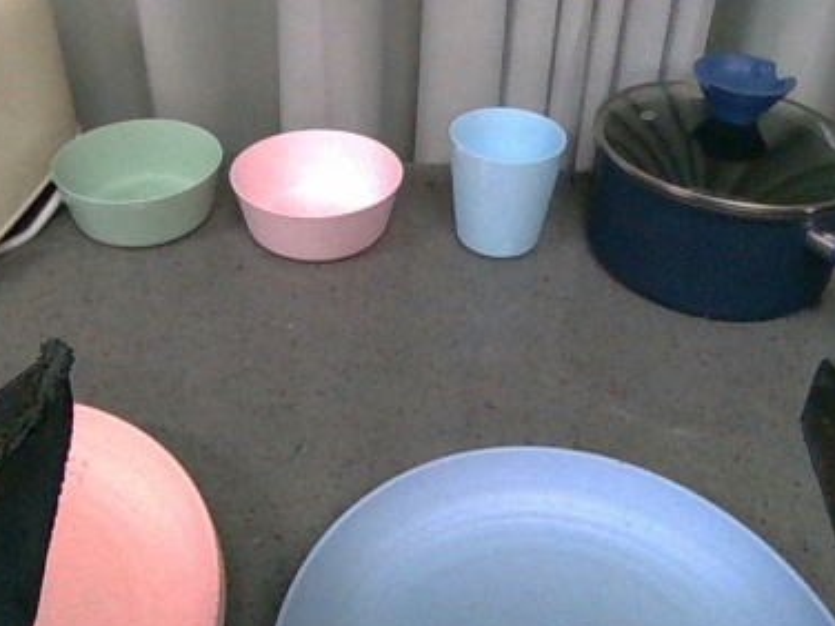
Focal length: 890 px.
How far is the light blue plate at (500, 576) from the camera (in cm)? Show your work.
Real span ≈ 20.9 cm
Edge pixels: (296, 578), (800, 578)
Apparent span = 800 - 296 = 504 px
Distance from the camera = focal length * real span / apparent span = 890 * 20.9 / 504 = 36.9 cm
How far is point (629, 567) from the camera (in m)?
0.39
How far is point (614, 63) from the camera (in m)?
0.66
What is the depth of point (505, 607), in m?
0.37
